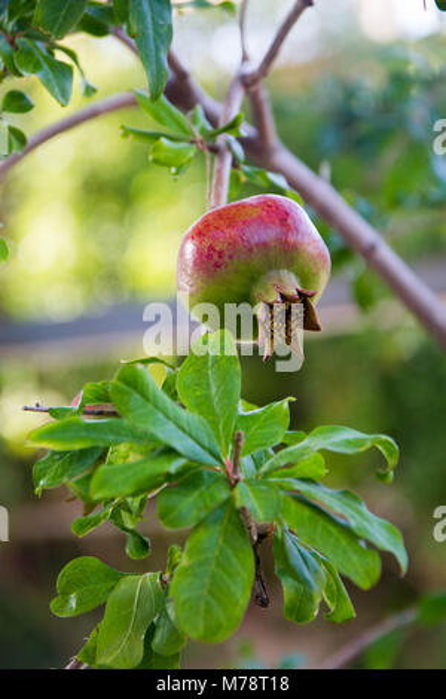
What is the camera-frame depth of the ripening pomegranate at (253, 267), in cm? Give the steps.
Opposite edges: (265, 194), (265, 359)
Physical span across the line of sight ≈ 6.4 cm
Span in pixels = 359 - 194 = 165 px
Focal length ≈ 2410 px
Depth = focal length × physical span / span in pixels = 2410 × 6.4 / 165 = 93.5 cm
